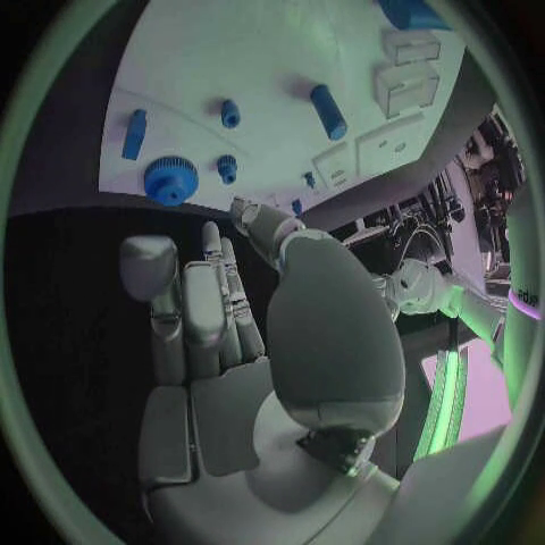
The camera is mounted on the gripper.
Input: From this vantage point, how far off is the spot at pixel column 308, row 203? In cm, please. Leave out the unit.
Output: 33.1
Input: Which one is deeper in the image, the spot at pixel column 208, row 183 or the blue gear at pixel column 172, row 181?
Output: spot at pixel column 208, row 183
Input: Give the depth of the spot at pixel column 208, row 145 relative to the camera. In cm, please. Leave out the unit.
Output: 12.1
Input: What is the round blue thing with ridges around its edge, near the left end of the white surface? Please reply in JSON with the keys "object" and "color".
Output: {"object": "gear", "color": "blue"}
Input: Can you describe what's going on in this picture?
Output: A grey robotic hand with jointed fingers reaches toward a pale tabletop scattered with small parts and a few clear pieces. Other robotic equipment and clutter fill the right side, and the whole view has a round, fisheye look with a green tint near the edges.
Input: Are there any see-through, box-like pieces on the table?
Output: Yes, near its right side.
